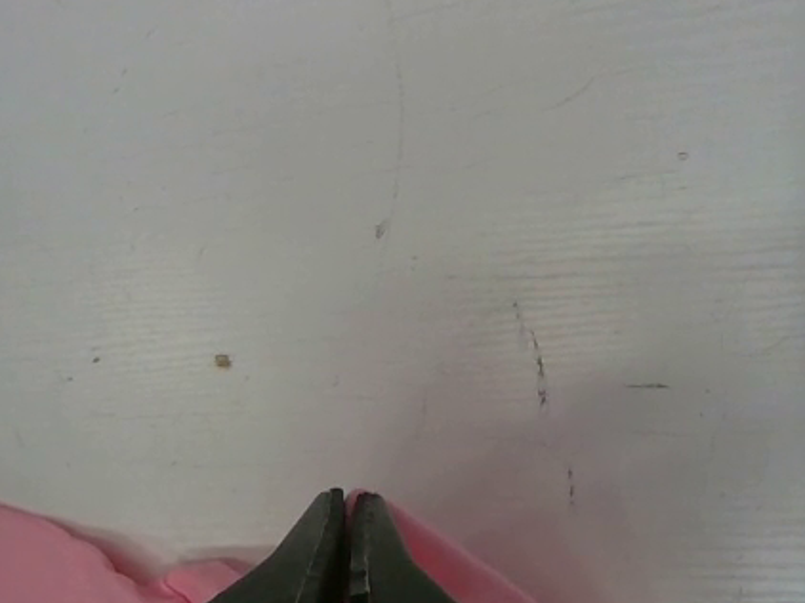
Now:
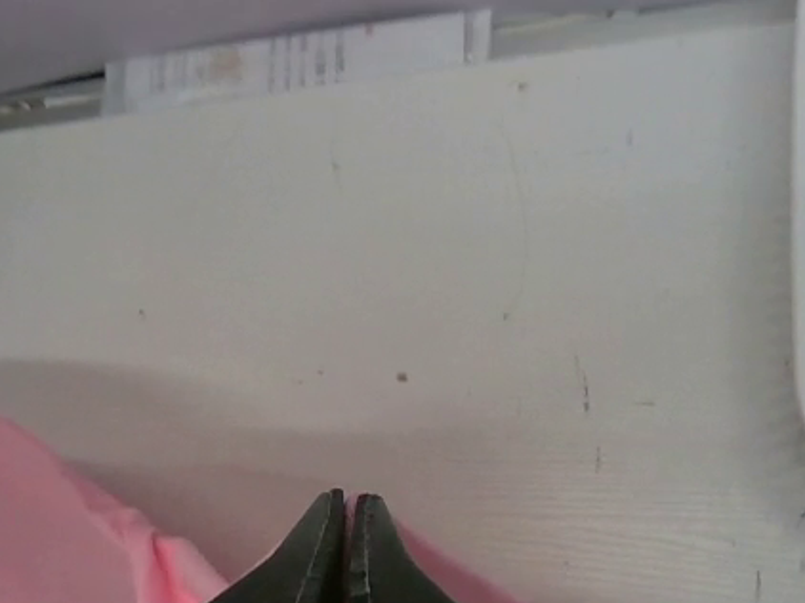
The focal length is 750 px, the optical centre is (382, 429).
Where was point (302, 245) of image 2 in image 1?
[19, 129]
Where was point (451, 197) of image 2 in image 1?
out of view
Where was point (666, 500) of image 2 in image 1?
[698, 563]
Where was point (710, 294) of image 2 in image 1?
[775, 149]
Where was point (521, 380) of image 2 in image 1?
[422, 355]
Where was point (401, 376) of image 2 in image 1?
[221, 361]
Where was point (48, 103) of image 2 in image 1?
out of view
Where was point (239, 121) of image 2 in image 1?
out of view
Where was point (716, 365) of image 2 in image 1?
[788, 301]
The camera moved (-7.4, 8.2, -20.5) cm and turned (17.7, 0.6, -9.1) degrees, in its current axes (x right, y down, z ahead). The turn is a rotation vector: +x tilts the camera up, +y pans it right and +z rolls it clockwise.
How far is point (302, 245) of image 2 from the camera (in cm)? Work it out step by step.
In image 1: (19, 129)
Lens distortion: small
Without the rotation = (19, 129) rotated by (-17.7, -0.6, 9.1) degrees = (69, 325)
Shift in x = 69 − 302 = -233 px
Pixels from centre = 69 − 382 = -313 px
Depth = (focal length × move right − pixels from centre × move ahead) ÷ shift = (750 × (-7.4) − (-313) × (-20.5)) ÷ (-233) = (-5550 − 6416.5) ÷ (-233) = -11966.5 ÷ (-233) = 51.4 cm
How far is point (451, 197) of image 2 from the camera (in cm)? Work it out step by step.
In image 1: out of view, so can't triangulate
Estimated depth ≈ 48.1 cm
